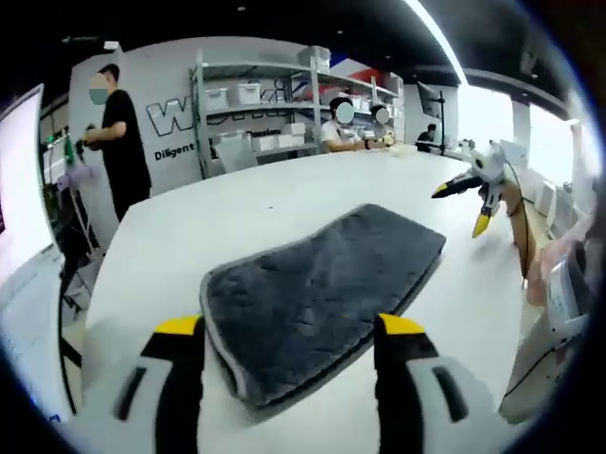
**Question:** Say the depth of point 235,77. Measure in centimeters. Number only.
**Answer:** 204.2

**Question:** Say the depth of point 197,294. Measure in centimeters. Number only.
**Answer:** 25.4

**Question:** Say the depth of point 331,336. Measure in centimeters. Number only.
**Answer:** 16.2

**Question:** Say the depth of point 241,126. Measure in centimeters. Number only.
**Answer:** 241.9

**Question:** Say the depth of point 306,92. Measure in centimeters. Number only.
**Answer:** 268.3

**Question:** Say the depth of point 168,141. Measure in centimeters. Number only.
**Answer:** 187.7

